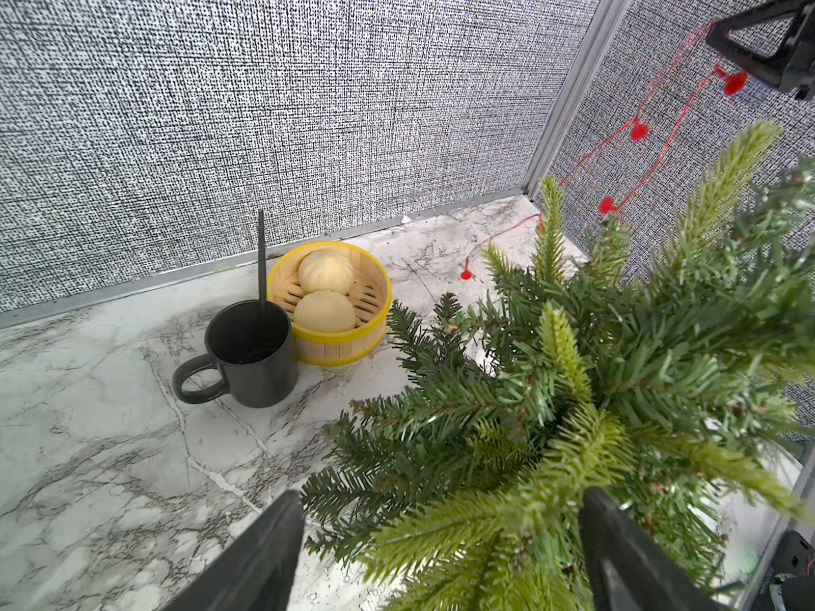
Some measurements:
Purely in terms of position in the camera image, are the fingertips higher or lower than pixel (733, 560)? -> higher
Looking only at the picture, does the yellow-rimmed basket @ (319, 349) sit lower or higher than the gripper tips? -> higher
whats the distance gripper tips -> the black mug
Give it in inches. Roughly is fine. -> approximately 14 inches
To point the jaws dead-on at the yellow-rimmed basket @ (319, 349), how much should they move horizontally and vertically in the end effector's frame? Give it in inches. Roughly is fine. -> 6 inches to the left; 6 inches down
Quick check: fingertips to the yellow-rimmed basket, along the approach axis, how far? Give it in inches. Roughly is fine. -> approximately 12 inches
